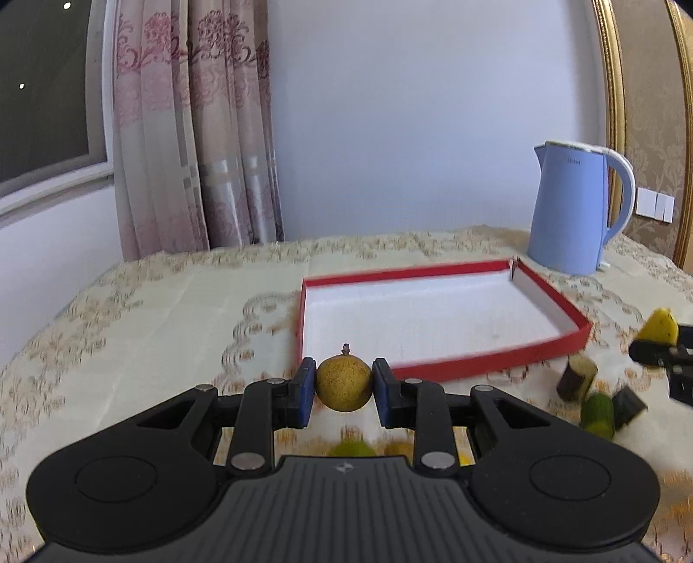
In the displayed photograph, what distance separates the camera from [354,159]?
3.891ft

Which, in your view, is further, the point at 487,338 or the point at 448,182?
the point at 448,182

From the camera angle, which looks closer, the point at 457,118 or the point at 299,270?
the point at 299,270

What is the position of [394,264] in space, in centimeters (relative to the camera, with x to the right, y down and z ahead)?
(8.3, -3.9, 53.4)

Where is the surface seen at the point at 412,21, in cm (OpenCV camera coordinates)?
(24.7, -96.7, 86.2)

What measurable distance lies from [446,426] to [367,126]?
122.4 centimetres

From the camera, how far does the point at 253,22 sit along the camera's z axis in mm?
872

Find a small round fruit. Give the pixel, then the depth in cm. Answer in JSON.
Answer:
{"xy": [344, 383], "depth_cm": 13.4}

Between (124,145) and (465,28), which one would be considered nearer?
(124,145)

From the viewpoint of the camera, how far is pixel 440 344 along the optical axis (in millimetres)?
336

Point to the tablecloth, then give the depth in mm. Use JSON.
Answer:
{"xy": [130, 320], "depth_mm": 412}

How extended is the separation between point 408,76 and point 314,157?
1.627 ft

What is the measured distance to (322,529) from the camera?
0.04 meters

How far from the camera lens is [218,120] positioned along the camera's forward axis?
79.9cm

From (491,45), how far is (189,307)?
46.66 inches

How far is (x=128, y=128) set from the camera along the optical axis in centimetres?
65.6

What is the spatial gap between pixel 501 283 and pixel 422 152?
809 mm

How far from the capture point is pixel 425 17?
0.84 m

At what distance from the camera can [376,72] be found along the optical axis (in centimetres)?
100.5
